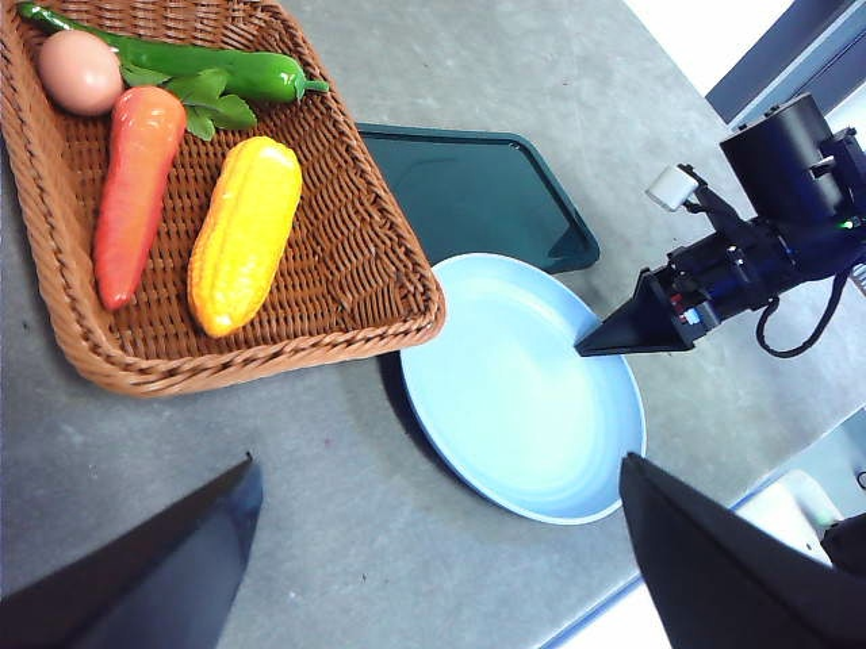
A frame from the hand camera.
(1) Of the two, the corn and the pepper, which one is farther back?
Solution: The pepper
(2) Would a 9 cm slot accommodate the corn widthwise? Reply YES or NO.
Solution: YES
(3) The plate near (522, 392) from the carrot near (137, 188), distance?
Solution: Approximately 27.5 cm
